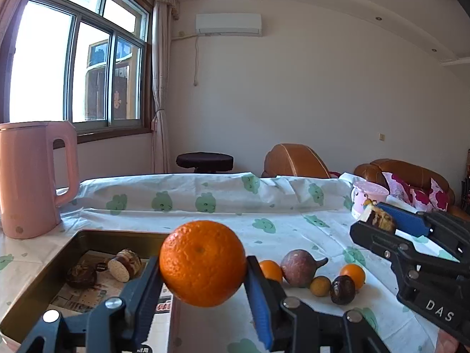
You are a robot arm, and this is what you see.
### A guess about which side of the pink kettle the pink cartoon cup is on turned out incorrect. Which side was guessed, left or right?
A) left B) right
A) left

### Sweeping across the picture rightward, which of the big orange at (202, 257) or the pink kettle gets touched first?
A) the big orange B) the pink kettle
B) the pink kettle

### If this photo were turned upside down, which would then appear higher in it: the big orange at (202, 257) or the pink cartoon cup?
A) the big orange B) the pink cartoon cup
A) the big orange

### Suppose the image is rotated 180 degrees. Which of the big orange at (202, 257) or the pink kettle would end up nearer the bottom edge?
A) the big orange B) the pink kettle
B) the pink kettle

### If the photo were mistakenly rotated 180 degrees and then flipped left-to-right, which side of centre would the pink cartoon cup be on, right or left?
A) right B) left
A) right

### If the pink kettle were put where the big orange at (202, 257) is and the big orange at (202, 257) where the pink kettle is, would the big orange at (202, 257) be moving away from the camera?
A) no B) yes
B) yes

